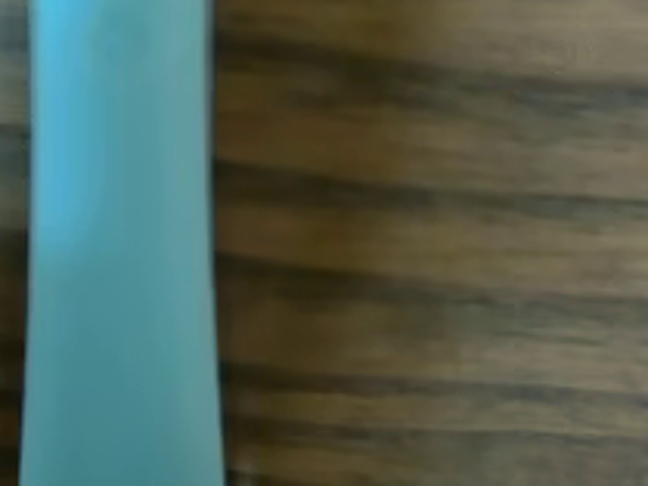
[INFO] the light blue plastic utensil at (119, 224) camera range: 7.6 centimeters
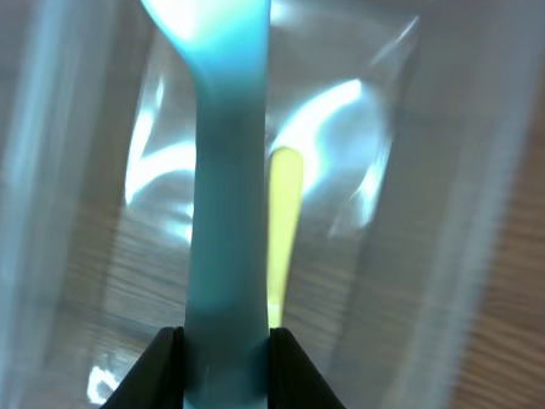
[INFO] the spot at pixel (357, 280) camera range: 26.8 centimeters
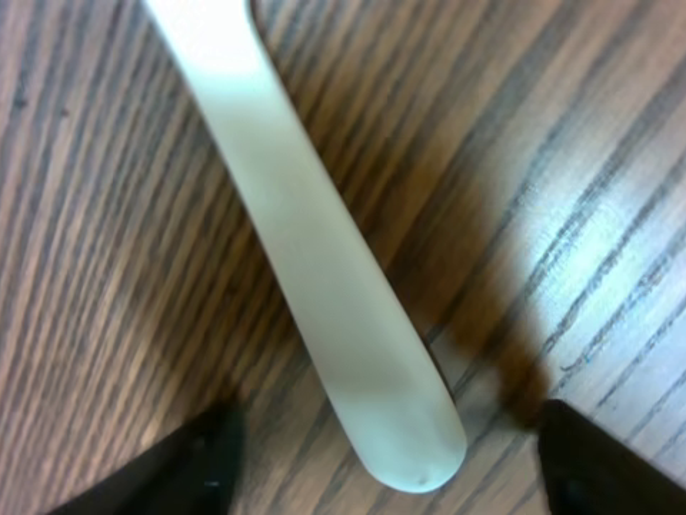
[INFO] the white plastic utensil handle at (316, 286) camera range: 8.4 centimeters
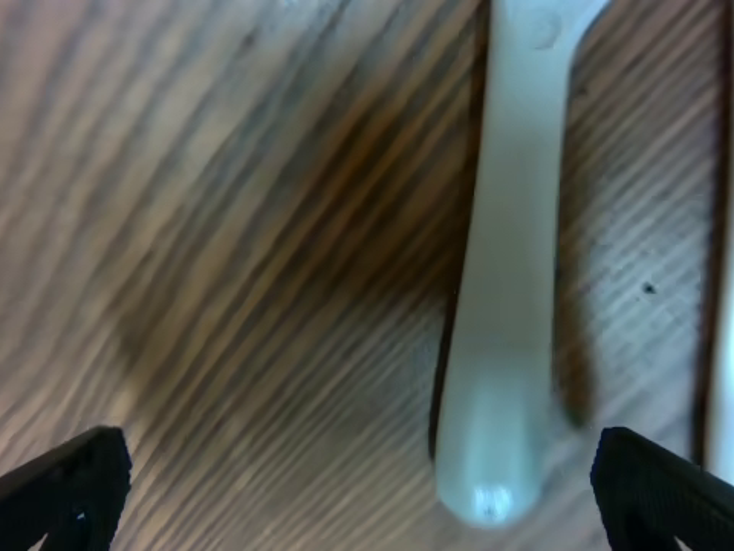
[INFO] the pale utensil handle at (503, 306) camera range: 9.4 centimeters
